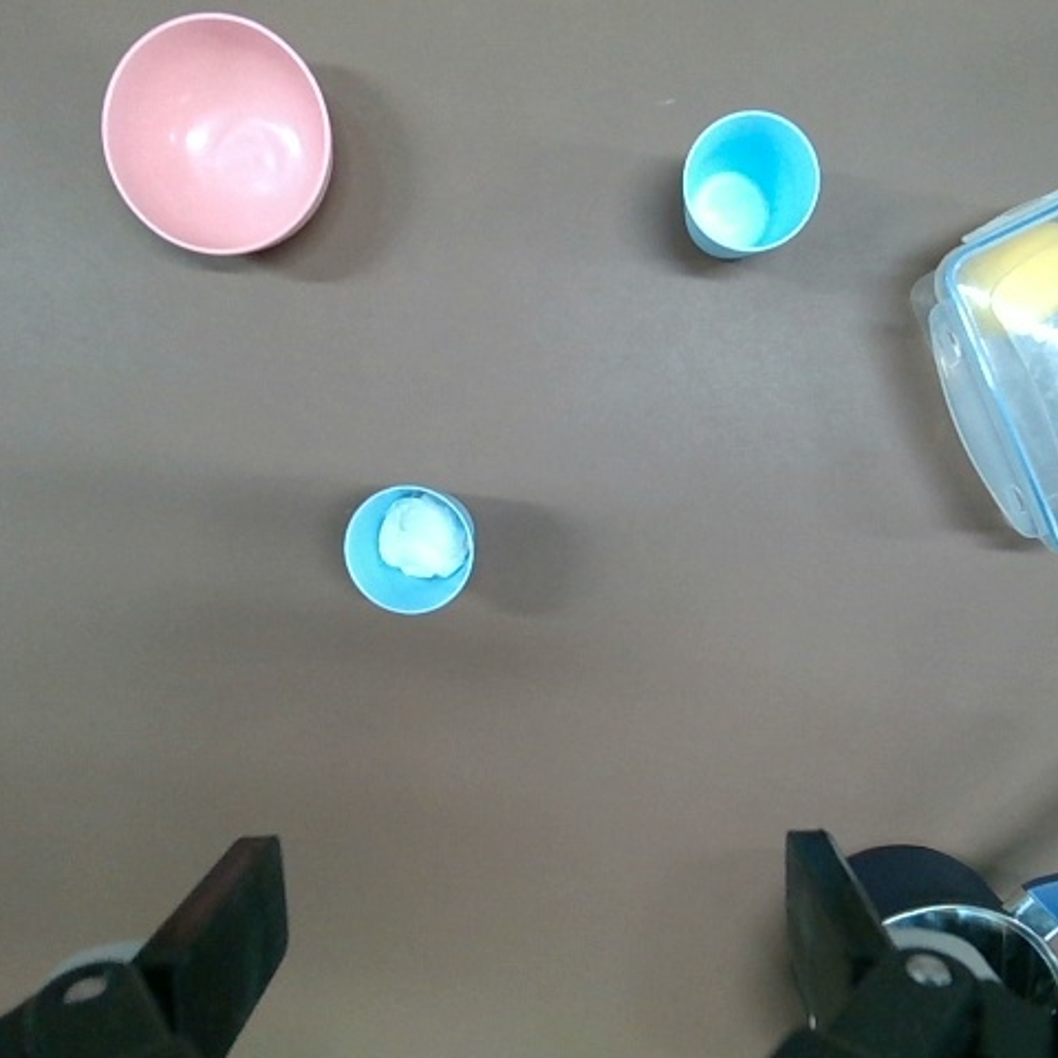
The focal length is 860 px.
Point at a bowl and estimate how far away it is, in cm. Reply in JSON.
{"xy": [219, 137], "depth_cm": 53.5}
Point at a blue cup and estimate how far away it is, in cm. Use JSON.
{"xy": [752, 177], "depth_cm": 53.6}
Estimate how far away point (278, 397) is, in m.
0.571
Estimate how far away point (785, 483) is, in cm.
58.0
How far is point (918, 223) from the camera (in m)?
0.556
